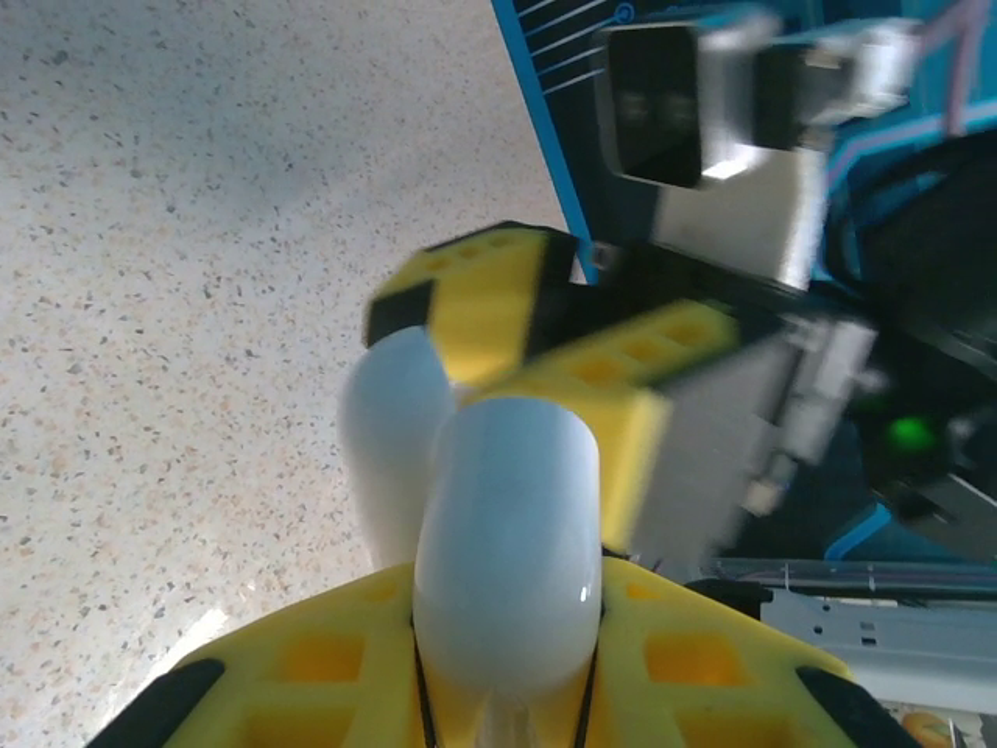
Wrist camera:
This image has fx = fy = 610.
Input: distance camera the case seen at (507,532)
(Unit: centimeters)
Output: Maybe 6.1 centimeters.
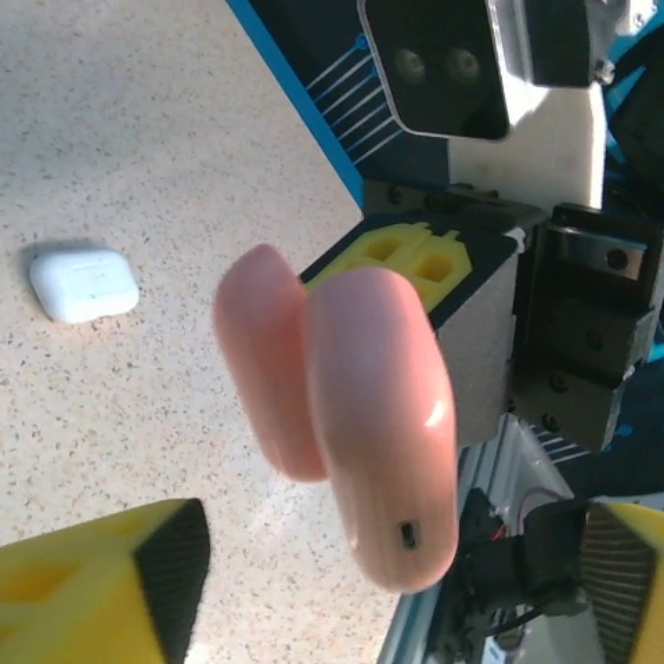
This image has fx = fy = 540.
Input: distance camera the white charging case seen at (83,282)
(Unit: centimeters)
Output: Maybe 31.7 centimeters.
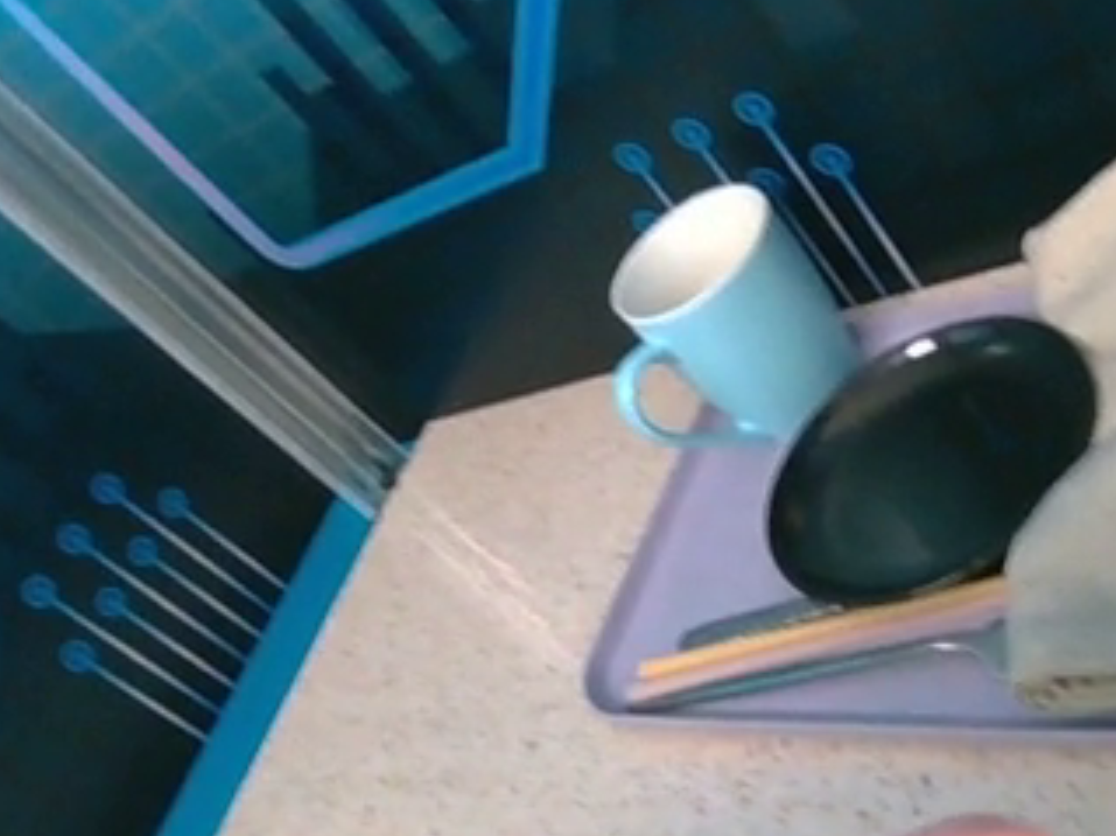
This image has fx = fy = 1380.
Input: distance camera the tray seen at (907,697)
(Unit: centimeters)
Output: Maybe 50.9 centimeters.
